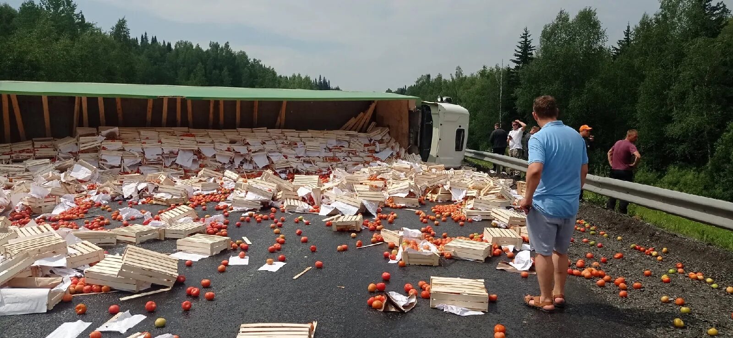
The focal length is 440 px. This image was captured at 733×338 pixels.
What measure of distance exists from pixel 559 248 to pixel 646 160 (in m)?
39.6

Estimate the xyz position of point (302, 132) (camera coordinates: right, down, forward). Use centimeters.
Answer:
(-213, -121, 1470)

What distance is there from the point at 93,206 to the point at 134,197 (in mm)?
835

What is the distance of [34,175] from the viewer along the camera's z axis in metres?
10.2

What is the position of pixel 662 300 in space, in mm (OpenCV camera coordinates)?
(3181, 1415, 4766)

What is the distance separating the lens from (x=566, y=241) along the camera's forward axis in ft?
14.7

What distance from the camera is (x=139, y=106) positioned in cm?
1355

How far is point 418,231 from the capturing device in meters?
7.00

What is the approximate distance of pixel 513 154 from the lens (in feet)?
54.5

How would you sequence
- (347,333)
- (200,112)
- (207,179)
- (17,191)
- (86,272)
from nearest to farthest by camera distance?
(347,333) < (86,272) < (17,191) < (207,179) < (200,112)

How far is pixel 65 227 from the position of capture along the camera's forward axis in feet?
22.0

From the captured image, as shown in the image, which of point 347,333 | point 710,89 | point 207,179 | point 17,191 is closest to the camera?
point 347,333

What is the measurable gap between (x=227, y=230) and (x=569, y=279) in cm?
533

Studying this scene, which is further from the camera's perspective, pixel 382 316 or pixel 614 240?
pixel 614 240

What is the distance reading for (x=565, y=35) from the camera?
4516 cm

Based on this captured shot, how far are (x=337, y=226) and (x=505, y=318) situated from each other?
366 cm

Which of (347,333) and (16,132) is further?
(16,132)

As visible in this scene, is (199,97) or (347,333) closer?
(347,333)

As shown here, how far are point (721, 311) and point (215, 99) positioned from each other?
37.0 ft

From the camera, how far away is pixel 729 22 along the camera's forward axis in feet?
110

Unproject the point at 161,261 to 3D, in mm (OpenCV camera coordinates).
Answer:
(-2411, 1089, 5207)

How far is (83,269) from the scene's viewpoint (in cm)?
537

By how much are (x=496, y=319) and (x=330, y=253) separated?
8.88ft
